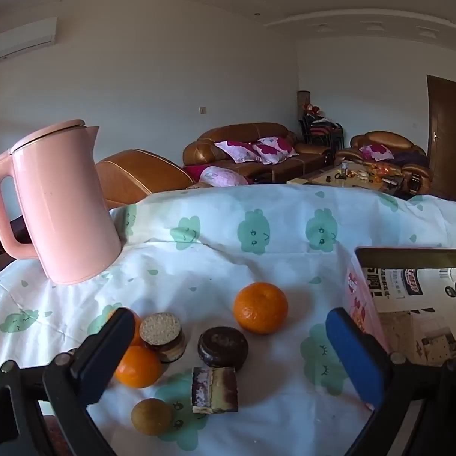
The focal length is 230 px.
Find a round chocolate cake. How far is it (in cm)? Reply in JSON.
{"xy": [223, 346], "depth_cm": 15.6}
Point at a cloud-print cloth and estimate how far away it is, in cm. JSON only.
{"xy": [198, 258], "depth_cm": 28.3}
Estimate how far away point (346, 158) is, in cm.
296.5
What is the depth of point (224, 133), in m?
2.573
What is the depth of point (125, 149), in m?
2.024
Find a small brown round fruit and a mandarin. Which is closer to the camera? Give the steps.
Small brown round fruit: at (152, 416), depth ~ 11.0 cm
Mandarin: at (260, 307), depth ~ 17.7 cm
Compare the depths: 11.0 < 17.7
Closer: small brown round fruit
